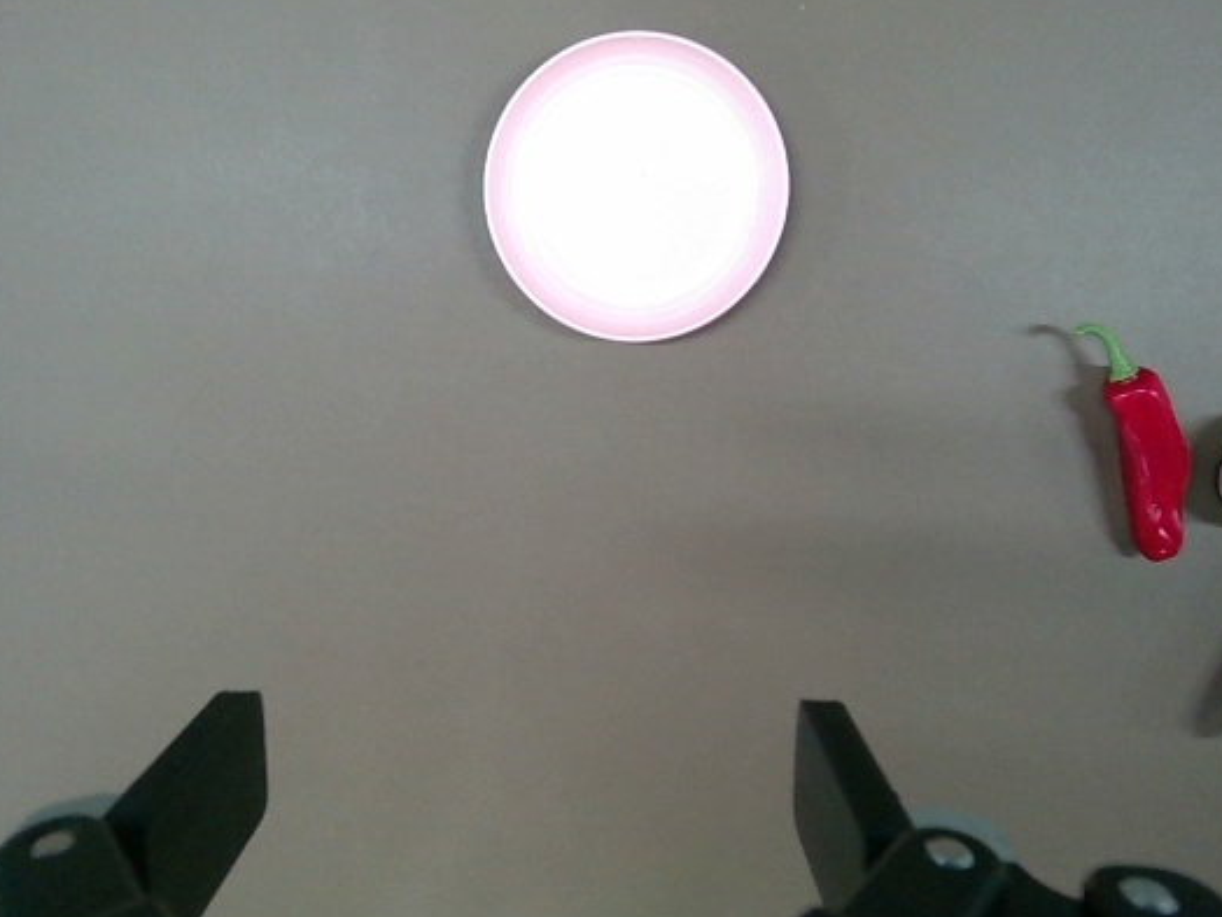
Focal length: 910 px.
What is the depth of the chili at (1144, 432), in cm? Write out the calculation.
Physical span ≈ 13.9 cm
Opposite edges: (1125, 356), (1176, 553)
Apparent span = √((1176 - 1125)² + (553 - 356)²) = 203 px
Depth = focal length × physical span / apparent span = 910 × 13.9 / 203 = 62.3 cm
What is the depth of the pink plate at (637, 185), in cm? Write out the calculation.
Physical span ≈ 19.9 cm
Opposite edges: (636, 31), (636, 341)
Apparent span = 341 - 31 = 310 px
Depth = focal length × physical span / apparent span = 910 × 19.9 / 310 = 58.4 cm
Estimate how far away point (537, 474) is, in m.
0.64
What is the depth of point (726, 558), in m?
0.64
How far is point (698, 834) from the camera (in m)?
0.67
